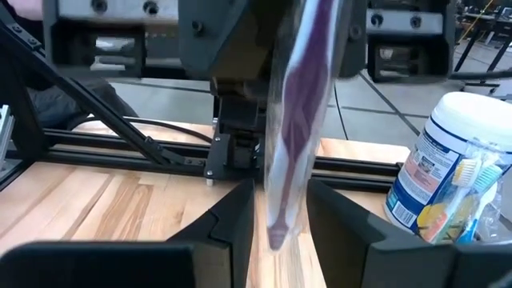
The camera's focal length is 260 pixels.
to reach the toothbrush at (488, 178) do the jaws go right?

yes

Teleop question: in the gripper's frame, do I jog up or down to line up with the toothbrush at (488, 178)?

down

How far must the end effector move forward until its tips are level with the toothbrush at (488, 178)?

about 14.4cm

